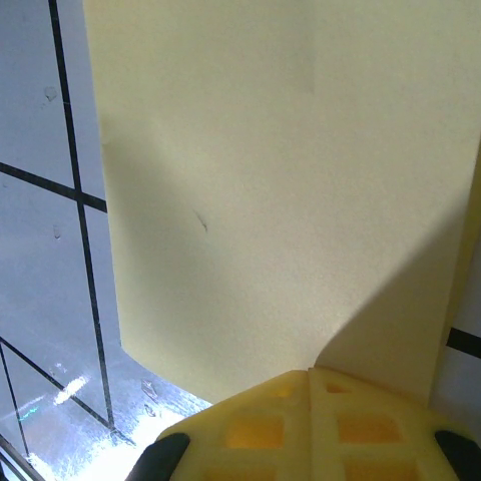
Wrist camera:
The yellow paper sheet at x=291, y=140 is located 5.7 cm from the end effector's fingertips.
